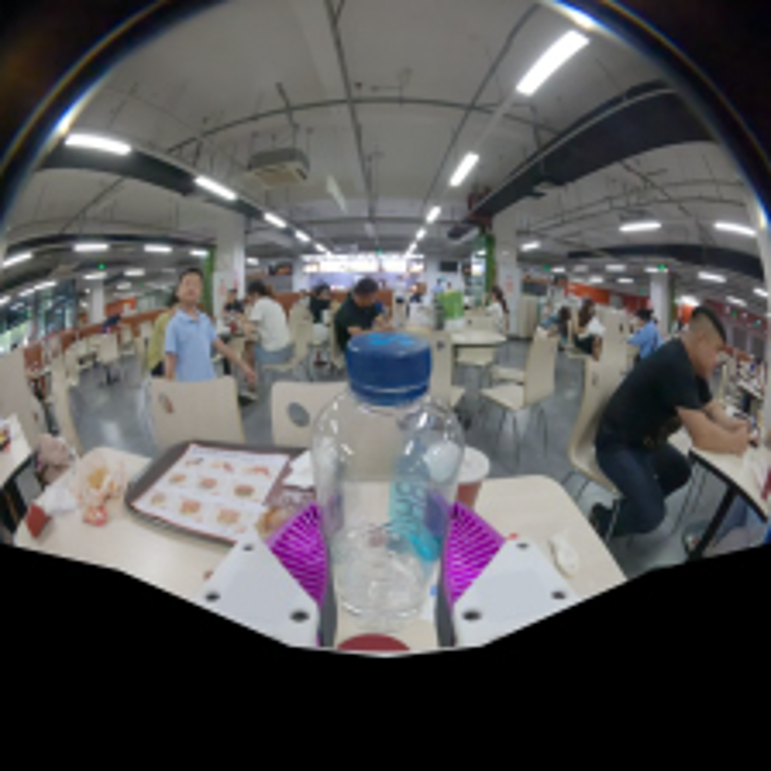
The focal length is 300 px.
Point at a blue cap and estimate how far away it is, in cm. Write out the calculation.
Location: (383, 366)
Opposite edges: (349, 370), (428, 370)
Span in pixels = 428 - 349 = 79 px
Physical span ≈ 2.4 cm
Depth = focal length · physical span / span in pixels = 300 · 2.4 / 79 = 9.1 cm
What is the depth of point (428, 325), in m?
2.356
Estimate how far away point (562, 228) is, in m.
5.406
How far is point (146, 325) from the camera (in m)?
5.035
